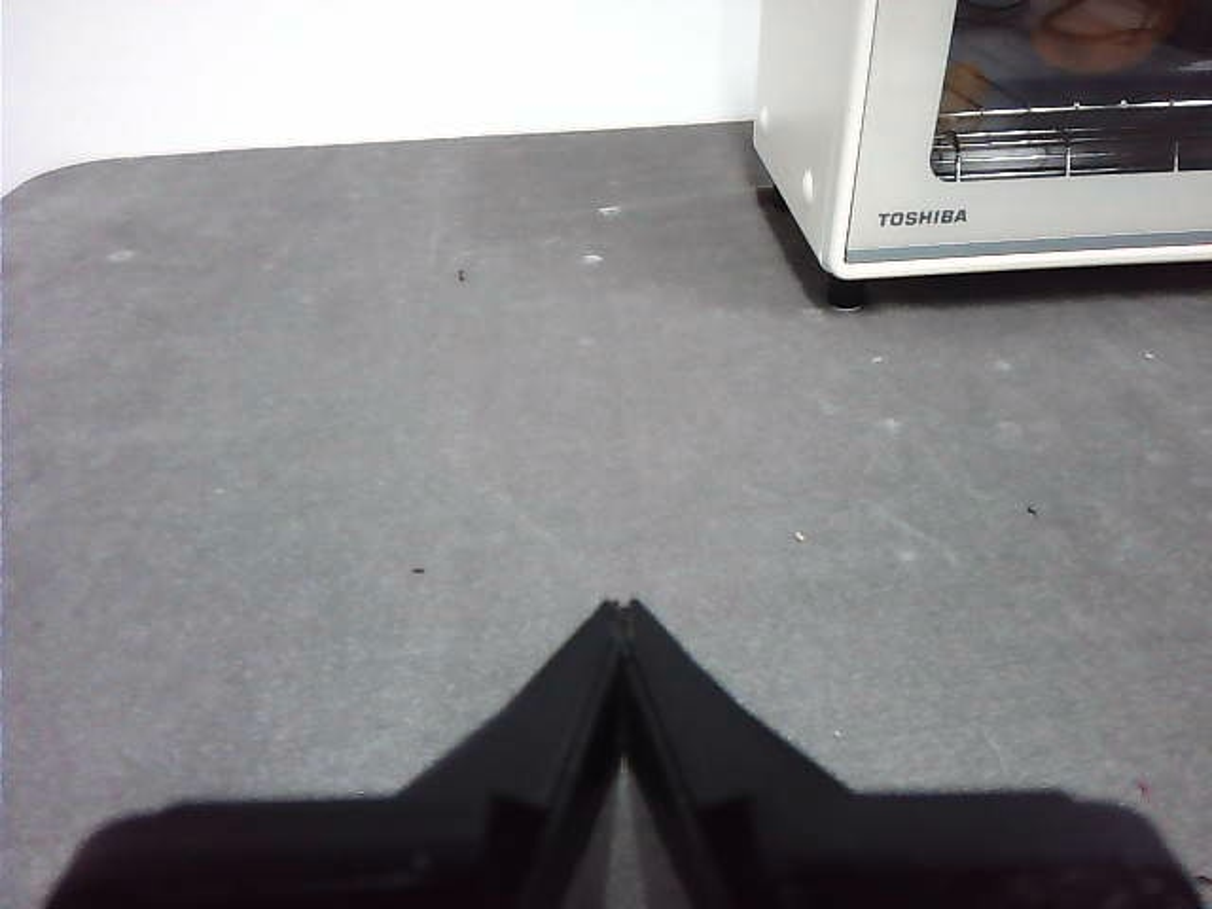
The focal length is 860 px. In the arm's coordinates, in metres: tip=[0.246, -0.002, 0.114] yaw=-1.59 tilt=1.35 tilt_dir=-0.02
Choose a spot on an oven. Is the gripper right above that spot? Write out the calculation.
Oven: at (936, 137)
Spot straight below the gripper: below the picture
Gap right in the picture: about 0.137 m
Gap up in the picture: about 0.299 m
Picture right, in the arm's axes = (cos(yaw), sin(yaw)) = (cos(-1.59), sin(-1.59)) = (-0.019, -1.000)
Picture up, in the arm's axes = (-sin(yaw), cos(yaw)) = (1.000, -0.019)
Move = gap right * picture right + gap up * picture up = 0.137 * (-0.019, -1.000) + 0.299 * (1.000, -0.019) = (0.296, -0.143) m
Goal = tip + move = (0.246, -0.002) + (0.296, -0.143) = (0.542, -0.145) m
Length of the move = sqrt(0.296^2 + (-0.143)^2) = 0.329 m
Lined up (within 0.02 m)? 0.329 >= 0.02, so no
